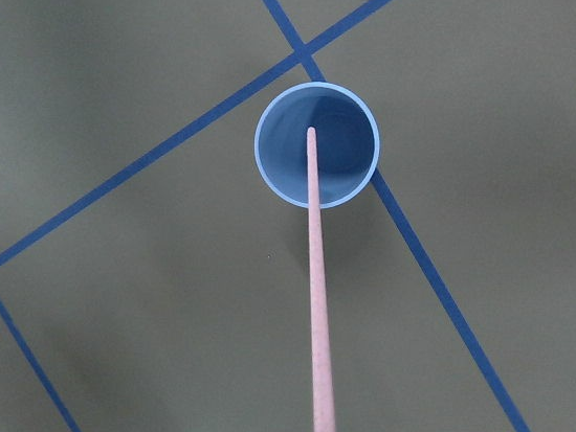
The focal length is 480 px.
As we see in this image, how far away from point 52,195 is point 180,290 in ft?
0.515

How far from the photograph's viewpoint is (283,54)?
15.74 inches

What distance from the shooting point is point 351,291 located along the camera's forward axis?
1.390 feet

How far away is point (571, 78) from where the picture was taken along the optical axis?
0.358 metres

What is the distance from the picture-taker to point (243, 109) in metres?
0.415

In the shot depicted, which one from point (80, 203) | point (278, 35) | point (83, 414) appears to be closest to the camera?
point (278, 35)

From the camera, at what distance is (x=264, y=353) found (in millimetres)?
452

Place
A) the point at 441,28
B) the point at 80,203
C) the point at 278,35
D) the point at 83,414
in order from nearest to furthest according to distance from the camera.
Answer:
the point at 441,28, the point at 278,35, the point at 80,203, the point at 83,414

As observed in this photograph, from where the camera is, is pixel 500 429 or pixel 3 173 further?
pixel 3 173

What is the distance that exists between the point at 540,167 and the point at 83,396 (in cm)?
48.5

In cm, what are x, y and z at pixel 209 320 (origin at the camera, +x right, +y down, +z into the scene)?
(-7.4, 9.9, 45.9)

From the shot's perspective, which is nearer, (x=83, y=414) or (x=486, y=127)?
(x=486, y=127)

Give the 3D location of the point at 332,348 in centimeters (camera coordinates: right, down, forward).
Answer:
(4.0, 11.9, 43.7)

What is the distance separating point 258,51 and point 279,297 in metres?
0.216

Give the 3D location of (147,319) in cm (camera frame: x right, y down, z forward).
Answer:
(-13.7, 10.1, 47.3)

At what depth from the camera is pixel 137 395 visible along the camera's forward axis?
491mm

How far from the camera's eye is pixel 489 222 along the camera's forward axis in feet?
1.277

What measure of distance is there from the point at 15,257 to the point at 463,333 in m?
0.437

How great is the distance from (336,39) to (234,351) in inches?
11.59

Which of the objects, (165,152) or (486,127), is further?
(165,152)

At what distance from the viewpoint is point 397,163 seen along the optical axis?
39.7 cm

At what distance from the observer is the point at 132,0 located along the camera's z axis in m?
0.418

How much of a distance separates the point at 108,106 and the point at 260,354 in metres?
0.268
